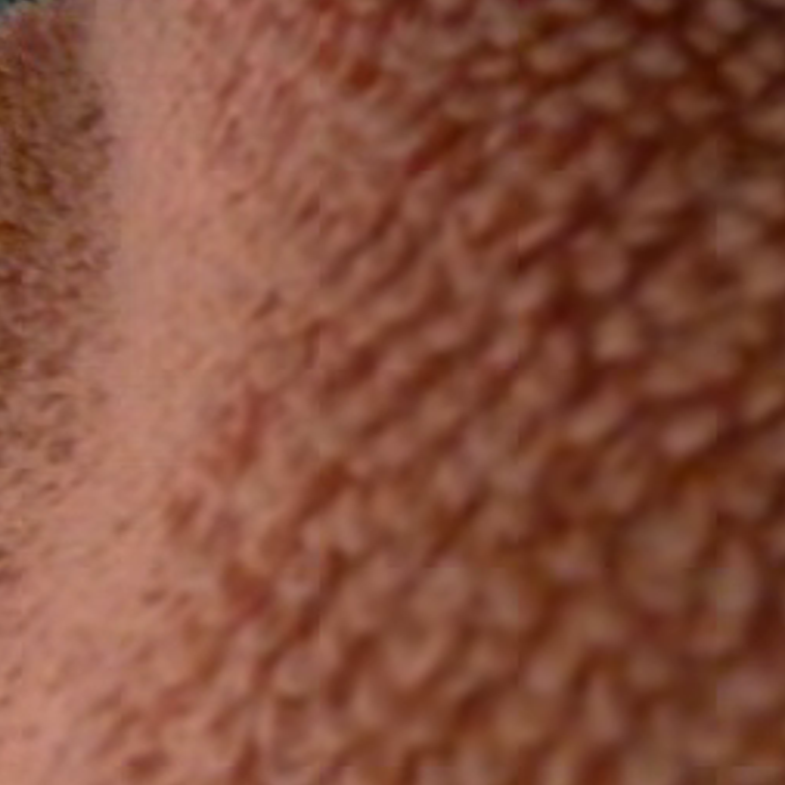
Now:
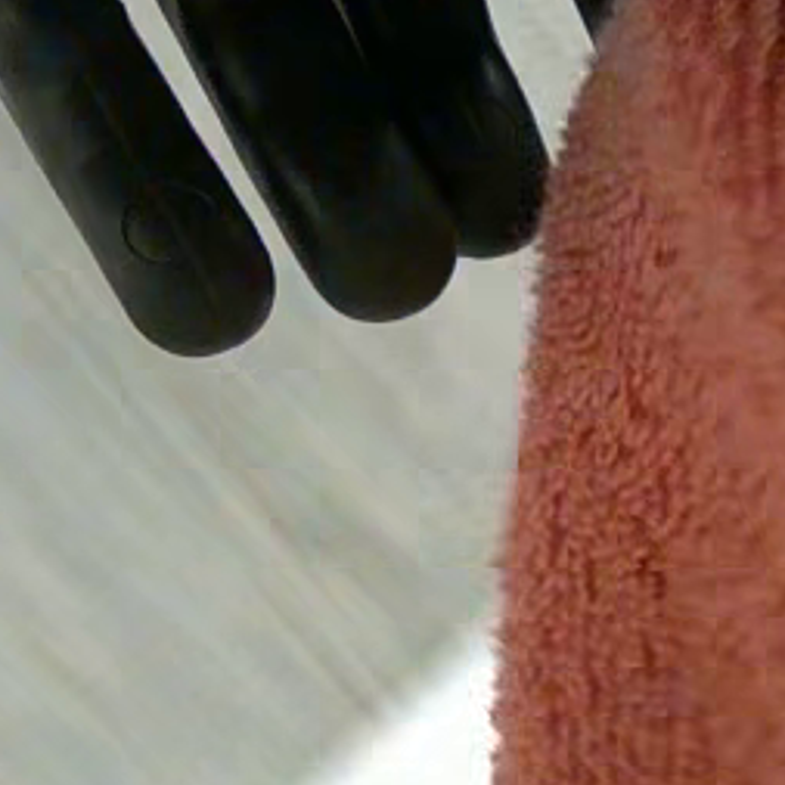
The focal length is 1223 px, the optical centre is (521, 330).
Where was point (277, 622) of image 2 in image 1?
out of view
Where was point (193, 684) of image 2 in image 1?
out of view
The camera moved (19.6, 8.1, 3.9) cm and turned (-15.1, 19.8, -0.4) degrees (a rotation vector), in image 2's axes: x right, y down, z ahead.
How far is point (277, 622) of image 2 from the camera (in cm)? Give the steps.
Same point in image 1: out of view, so can't triangulate
Estimated depth ≈ 62.5 cm
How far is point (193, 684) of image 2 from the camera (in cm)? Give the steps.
Same point in image 1: out of view, so can't triangulate
Estimated depth ≈ 60.5 cm
